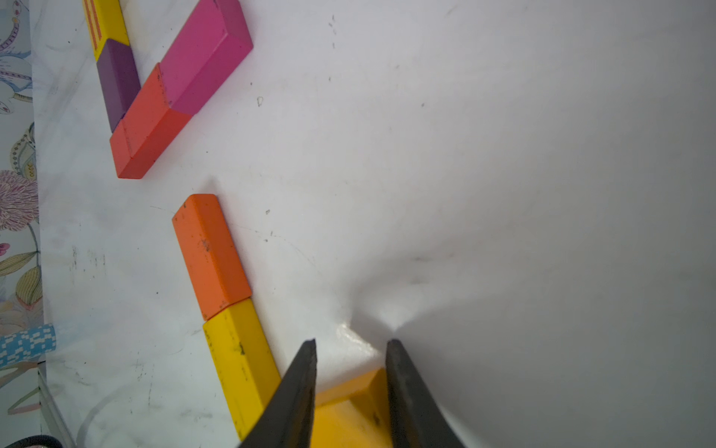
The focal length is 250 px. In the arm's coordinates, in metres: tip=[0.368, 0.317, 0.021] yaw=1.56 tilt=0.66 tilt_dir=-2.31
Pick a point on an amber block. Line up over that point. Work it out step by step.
Amber block: at (352, 403)
Where the gripper would land: (362, 345)
Error right in the image ~ 0.004 m
Error up in the image ~ -0.011 m
Image right, in the arm's axes = (cos(yaw), sin(yaw)) = (cos(1.56), sin(1.56)) = (0.011, 1.000)
Image up, in the arm's axes = (-sin(yaw), cos(yaw)) = (-1.000, 0.011)
Move = error right * image right + error up * image up = 0.004 * (0.011, 1.000) + (-0.011) * (-1.000, 0.011) = (0.011, 0.004) m
Target = tip + move = (0.368, 0.317) + (0.011, 0.004) = (0.379, 0.321) m
Length of the move = sqrt(0.011**2 + 0.004**2) = 0.012 m
Lined up before the move (within 0.02 m)? 0.012 < 0.02, so yes
